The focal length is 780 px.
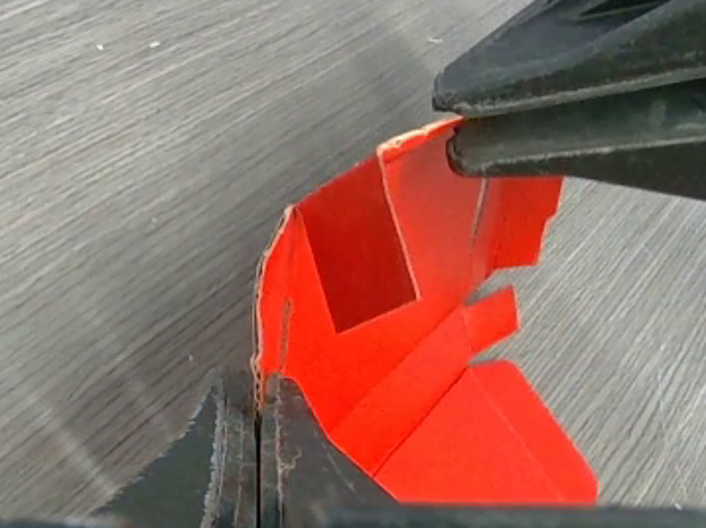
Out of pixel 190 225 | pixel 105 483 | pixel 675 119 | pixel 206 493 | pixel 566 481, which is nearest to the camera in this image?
pixel 206 493

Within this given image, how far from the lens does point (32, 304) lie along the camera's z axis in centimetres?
22.2

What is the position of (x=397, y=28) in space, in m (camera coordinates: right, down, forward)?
(0.019, -0.107, 0.363)

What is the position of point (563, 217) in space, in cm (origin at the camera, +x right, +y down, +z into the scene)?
(9.4, -2.1, 36.4)

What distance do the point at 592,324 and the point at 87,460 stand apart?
0.735 feet

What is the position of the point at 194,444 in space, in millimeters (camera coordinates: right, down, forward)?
(-21, 24, 102)

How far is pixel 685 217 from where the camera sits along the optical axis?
0.416 metres

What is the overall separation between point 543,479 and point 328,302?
149mm

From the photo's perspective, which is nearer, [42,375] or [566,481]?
[42,375]

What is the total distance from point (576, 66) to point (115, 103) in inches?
6.41

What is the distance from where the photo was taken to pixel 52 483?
0.669ft

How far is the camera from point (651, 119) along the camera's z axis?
0.595ft

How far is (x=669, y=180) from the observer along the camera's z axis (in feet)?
0.615

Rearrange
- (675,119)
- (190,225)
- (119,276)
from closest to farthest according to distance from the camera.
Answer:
(675,119) → (119,276) → (190,225)

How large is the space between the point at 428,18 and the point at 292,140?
117 mm

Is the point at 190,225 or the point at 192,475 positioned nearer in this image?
the point at 192,475

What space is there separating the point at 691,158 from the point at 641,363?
0.612 feet

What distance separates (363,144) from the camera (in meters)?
0.321

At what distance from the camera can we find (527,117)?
18.3 cm

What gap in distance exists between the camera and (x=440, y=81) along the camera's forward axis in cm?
18.0

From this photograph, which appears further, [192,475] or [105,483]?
[105,483]

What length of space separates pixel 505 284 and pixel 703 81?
0.494ft

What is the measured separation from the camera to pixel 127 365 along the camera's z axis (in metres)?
0.230
